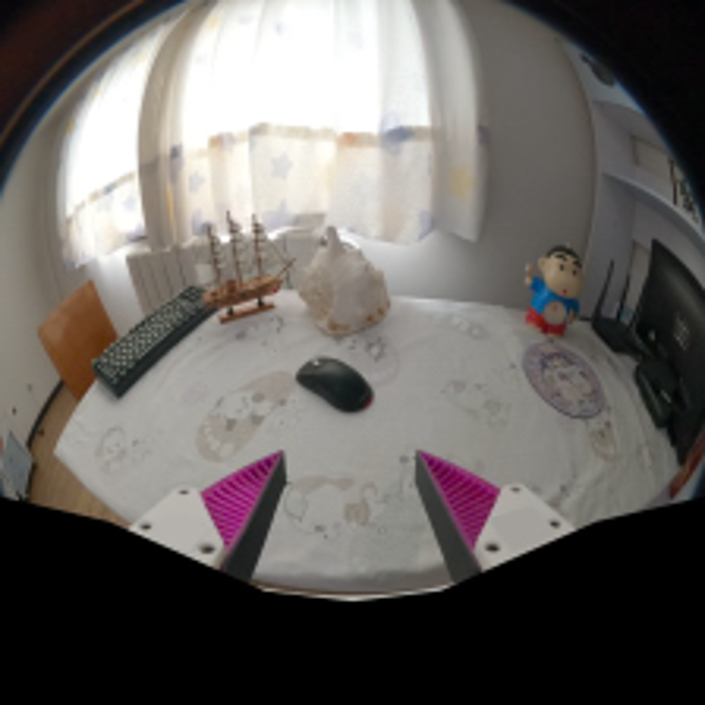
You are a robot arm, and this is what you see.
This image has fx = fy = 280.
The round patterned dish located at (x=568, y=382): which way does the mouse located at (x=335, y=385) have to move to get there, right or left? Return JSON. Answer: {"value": "right"}
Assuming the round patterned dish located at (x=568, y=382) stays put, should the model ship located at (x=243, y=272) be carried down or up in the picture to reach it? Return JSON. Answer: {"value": "down"}
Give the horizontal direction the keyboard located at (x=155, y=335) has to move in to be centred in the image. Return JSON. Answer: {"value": "right"}
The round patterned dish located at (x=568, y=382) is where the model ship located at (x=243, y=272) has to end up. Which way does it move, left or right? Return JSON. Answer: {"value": "right"}
